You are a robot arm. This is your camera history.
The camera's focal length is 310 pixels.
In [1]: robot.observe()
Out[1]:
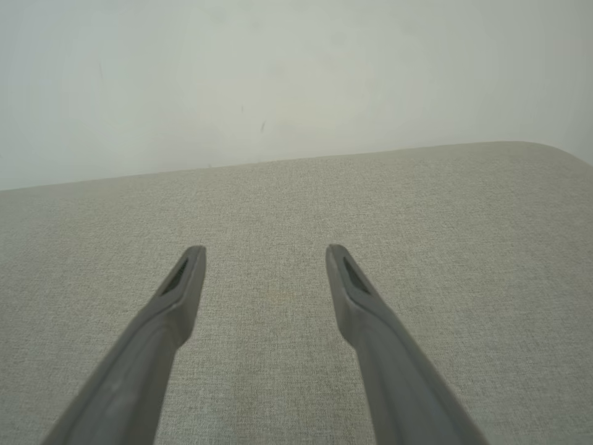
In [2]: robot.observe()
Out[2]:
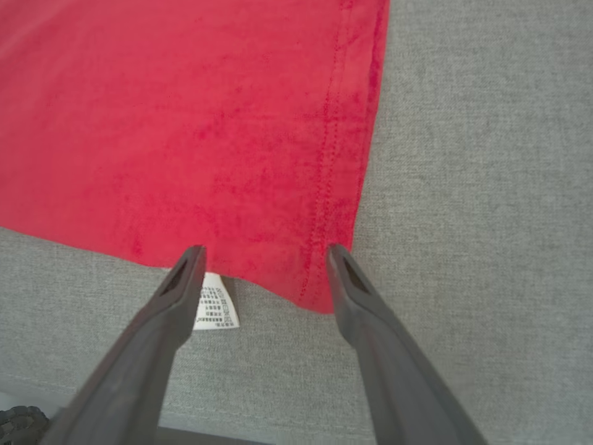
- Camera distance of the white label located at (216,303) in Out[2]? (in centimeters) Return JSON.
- {"value_cm": 12.9}
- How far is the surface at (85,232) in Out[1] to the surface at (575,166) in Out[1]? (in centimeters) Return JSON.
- {"value_cm": 56.4}
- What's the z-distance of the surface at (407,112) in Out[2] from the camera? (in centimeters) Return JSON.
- {"value_cm": 13.3}
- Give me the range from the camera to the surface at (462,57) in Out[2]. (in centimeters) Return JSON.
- {"value_cm": 13.4}
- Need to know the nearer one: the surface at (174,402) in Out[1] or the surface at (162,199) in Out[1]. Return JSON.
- {"value": "surface at (174,402) in Out[1]"}
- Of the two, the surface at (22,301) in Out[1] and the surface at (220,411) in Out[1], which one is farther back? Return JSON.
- {"value": "surface at (22,301) in Out[1]"}
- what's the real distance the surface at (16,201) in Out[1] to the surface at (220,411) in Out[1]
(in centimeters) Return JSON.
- {"value_cm": 43.7}
